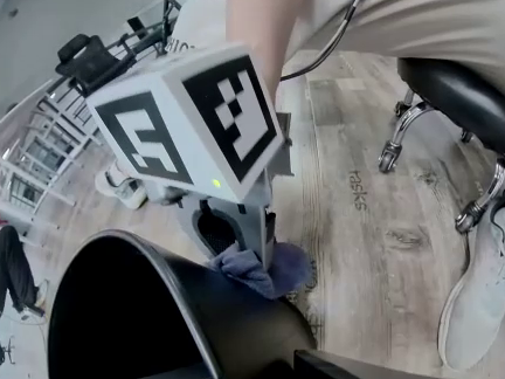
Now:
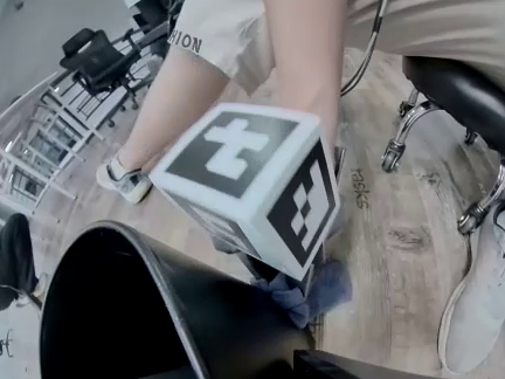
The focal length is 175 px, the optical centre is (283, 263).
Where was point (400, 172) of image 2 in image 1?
[397, 173]
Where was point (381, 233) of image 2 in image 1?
[380, 234]
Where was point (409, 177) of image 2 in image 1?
[406, 177]
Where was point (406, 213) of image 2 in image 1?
[404, 214]
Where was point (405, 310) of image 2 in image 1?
[404, 309]
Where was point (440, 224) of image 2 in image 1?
[437, 223]
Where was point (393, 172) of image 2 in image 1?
[390, 173]
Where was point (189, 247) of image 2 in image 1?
[191, 252]
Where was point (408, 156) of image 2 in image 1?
[405, 156]
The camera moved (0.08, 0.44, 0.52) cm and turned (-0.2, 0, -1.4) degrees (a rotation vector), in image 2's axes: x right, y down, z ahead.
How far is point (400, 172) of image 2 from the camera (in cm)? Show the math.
Same point in image 1: (397, 173)
Lens distortion: too large to triangulate
Estimated depth ≈ 31.1 cm
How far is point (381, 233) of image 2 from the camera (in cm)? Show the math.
Same point in image 1: (380, 234)
Lens distortion: too large to triangulate
Estimated depth ≈ 28.6 cm
